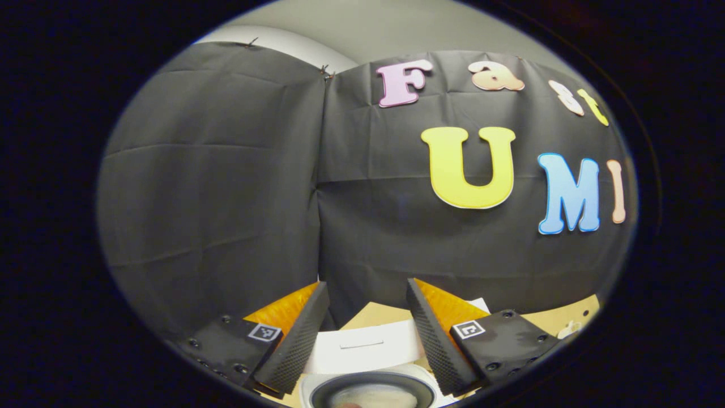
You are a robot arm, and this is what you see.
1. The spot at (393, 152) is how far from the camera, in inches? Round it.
27
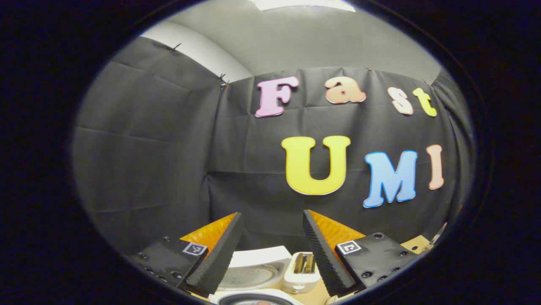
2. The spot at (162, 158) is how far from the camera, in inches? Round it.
22
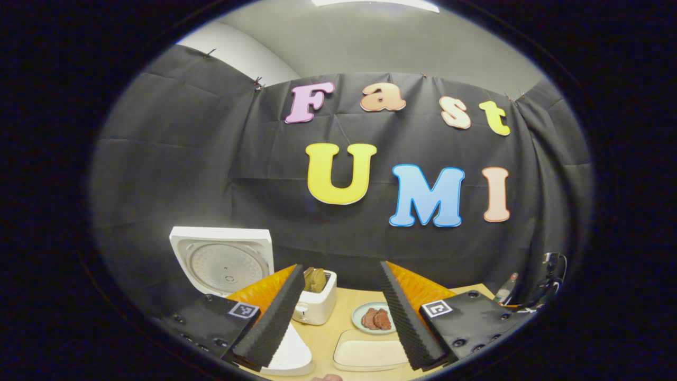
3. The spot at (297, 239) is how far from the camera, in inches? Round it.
34
